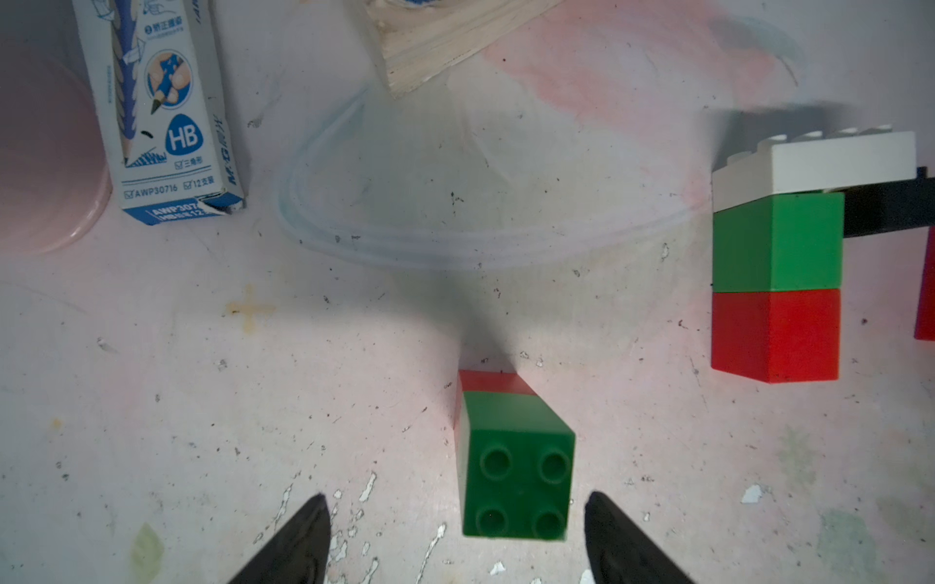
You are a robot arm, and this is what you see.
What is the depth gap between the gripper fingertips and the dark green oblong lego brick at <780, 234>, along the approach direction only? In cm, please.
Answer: ~8 centimeters.
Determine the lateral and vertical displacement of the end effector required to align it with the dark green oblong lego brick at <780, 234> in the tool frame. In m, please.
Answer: Right: 0.14 meters, up: 0.05 meters.
